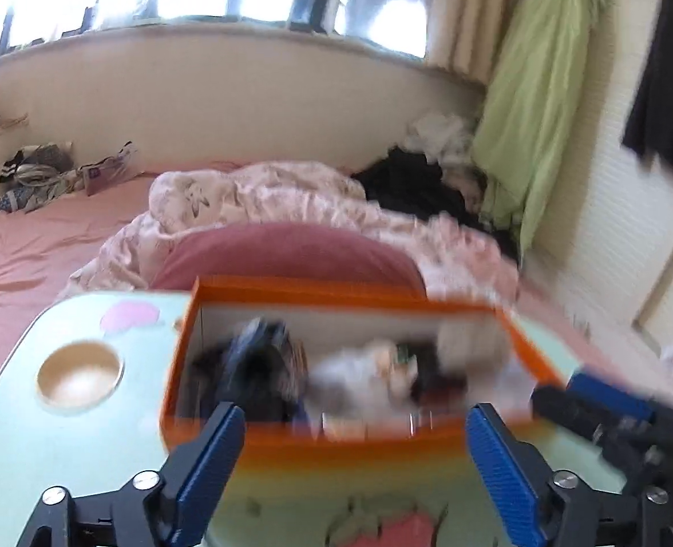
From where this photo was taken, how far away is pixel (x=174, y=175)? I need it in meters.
0.649 m
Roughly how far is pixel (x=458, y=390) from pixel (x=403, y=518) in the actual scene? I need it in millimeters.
106 mm
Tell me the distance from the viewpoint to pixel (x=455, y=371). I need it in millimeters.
250 mm
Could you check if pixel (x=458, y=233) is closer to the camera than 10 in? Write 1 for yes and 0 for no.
0
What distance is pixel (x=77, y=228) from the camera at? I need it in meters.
0.759 m
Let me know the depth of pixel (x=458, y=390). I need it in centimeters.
23.9 cm
